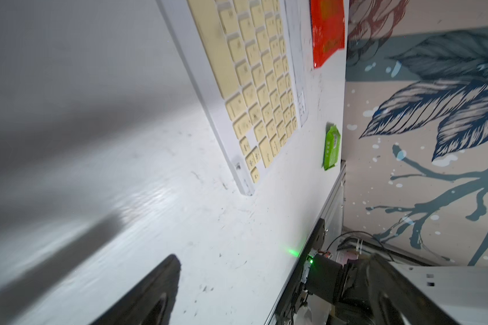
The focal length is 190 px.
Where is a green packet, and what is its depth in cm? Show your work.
Pixel: (334, 136)
Edges: (330, 167), (334, 125)
Apparent size = √((334 - 330)² + (167 - 125)²) = 42 px
Real size ≈ 7.9 cm
Depth = focal length · real size / apparent size = 190 · 7.9 / 42 = 35.7 cm
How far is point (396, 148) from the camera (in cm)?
48.6
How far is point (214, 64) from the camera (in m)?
0.134
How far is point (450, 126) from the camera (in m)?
0.405
